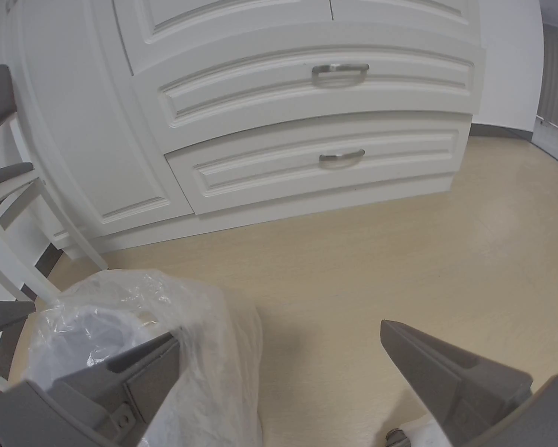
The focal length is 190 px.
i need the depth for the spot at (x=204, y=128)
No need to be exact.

About 36 centimeters

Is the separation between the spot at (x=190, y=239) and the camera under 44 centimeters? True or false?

False

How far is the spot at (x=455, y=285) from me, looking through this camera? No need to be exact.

About 29 centimeters

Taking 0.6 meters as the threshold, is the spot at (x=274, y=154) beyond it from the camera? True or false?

False

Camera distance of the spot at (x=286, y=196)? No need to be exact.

About 50 centimeters

